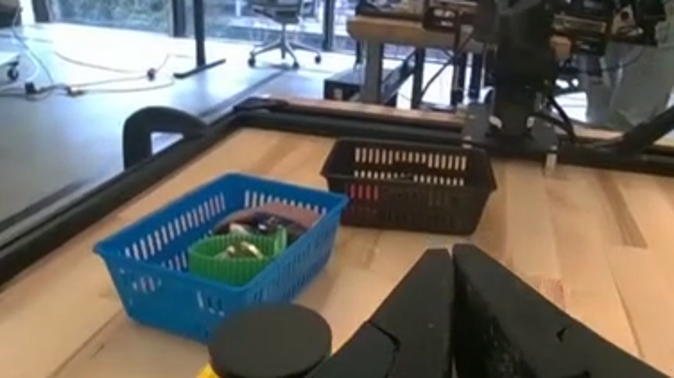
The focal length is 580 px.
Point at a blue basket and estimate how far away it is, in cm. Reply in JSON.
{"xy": [176, 303], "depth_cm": 34.9}
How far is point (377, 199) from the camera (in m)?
0.52
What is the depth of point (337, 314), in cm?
40.7
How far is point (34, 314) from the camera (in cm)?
37.9
